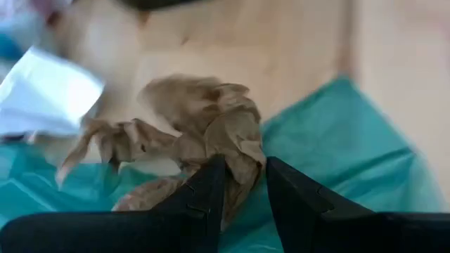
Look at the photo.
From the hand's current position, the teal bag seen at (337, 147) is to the right.
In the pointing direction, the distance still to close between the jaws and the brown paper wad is 1.9 centimetres.
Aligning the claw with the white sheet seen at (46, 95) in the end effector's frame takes 11.7 centimetres left and 2.8 centimetres up.
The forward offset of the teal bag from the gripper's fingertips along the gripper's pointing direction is 1.1 centimetres.
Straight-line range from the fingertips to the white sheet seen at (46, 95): 12.6 centimetres.
